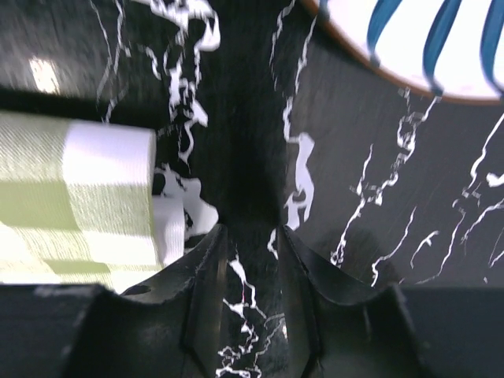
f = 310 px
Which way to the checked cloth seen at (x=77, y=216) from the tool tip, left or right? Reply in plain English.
Left for the checked cloth.
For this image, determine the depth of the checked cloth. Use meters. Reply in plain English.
I'd estimate 0.109 meters.
